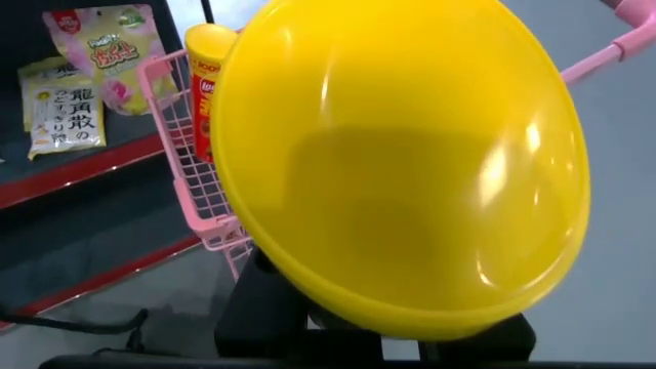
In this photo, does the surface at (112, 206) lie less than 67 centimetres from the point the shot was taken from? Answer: no
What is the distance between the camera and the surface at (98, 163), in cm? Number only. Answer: 68.2
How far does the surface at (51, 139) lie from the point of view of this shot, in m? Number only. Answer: 0.652
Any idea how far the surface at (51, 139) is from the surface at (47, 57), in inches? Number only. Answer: 9.8
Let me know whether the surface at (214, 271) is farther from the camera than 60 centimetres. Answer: yes
